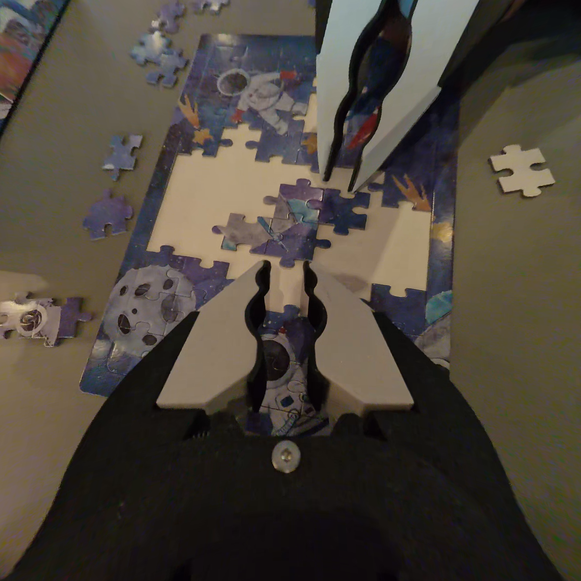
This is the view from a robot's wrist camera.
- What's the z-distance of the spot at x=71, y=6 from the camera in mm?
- Around 244 millimetres.
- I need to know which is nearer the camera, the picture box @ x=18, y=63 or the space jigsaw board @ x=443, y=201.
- The space jigsaw board.
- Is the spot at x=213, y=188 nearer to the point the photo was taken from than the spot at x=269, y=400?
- No.
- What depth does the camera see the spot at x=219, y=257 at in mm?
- Around 166 millimetres.
